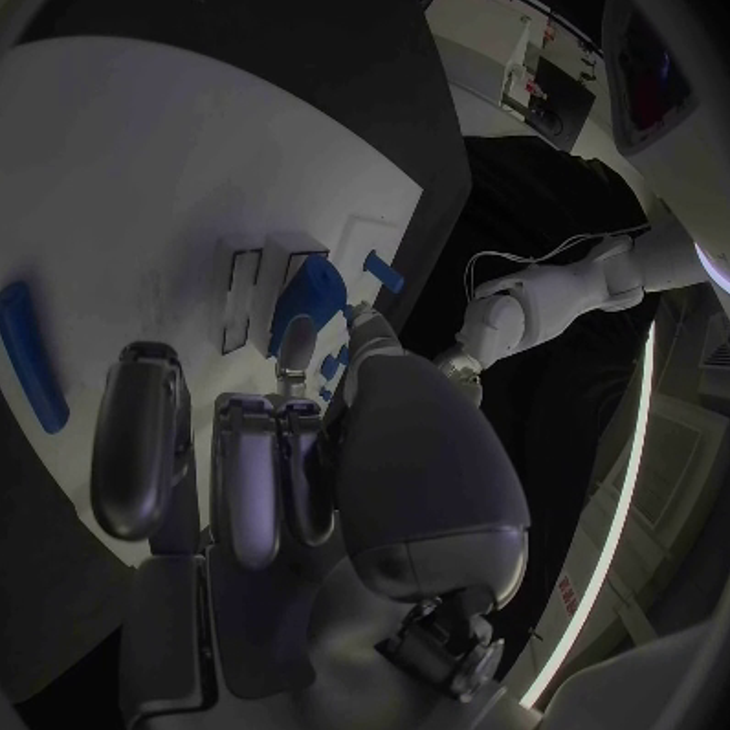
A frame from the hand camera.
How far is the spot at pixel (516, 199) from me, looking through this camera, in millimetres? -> around 1044 mm
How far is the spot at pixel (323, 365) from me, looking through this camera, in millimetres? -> around 314 mm
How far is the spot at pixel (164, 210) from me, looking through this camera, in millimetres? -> around 71 mm
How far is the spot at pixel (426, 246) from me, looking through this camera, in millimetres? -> around 491 mm
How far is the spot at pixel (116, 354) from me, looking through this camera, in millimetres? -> around 77 mm
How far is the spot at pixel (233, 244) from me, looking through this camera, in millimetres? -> around 114 mm
